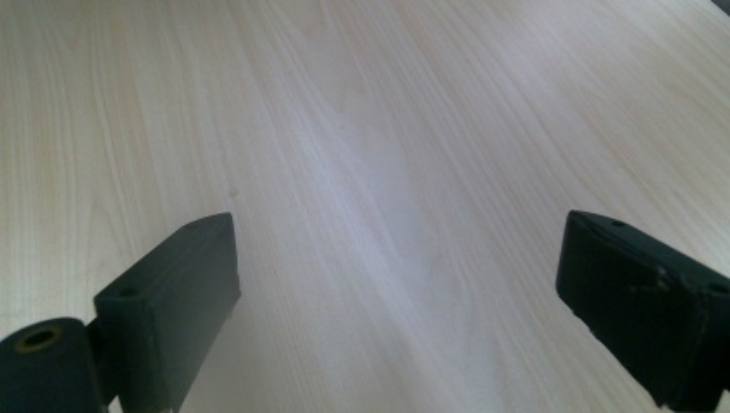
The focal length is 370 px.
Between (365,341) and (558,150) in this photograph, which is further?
(558,150)

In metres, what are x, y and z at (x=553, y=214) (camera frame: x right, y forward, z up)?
(0.119, 0.232, -0.004)

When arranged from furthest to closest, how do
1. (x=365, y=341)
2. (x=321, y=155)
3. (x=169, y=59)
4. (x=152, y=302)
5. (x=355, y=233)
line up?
(x=169, y=59) → (x=321, y=155) → (x=355, y=233) → (x=365, y=341) → (x=152, y=302)

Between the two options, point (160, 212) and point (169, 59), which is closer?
point (160, 212)

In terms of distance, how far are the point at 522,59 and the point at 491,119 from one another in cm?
6.8

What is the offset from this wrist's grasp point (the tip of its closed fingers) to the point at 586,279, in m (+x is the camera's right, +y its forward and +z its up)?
(0.041, -0.028, -0.008)

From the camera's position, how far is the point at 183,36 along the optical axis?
0.930 ft

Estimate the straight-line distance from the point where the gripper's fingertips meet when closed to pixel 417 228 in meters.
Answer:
0.115

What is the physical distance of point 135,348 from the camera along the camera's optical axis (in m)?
0.063

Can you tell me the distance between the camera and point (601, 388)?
0.191 meters

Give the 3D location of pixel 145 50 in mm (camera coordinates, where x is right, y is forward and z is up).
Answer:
(-162, 276, 117)

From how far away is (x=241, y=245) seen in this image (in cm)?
21.6

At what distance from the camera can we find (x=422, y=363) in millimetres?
193

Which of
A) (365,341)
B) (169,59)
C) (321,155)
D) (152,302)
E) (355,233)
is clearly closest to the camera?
(152,302)

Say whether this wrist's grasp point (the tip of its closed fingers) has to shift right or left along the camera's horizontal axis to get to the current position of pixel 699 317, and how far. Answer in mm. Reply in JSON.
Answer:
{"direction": "right", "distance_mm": 45}

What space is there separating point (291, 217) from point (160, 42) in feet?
0.591

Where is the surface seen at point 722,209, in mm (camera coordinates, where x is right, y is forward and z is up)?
(230, 238, -1)

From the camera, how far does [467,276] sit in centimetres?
21.3

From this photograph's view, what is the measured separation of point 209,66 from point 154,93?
4.3cm

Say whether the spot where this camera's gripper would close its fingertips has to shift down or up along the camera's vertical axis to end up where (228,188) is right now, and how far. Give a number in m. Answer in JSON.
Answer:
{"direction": "up", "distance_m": 0.020}

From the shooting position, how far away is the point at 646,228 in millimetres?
231

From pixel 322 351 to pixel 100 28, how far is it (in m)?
0.293

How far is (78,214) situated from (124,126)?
6.5 centimetres

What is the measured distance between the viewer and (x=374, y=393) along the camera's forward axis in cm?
18.6

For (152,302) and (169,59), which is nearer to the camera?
(152,302)

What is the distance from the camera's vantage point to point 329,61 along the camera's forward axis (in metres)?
0.279
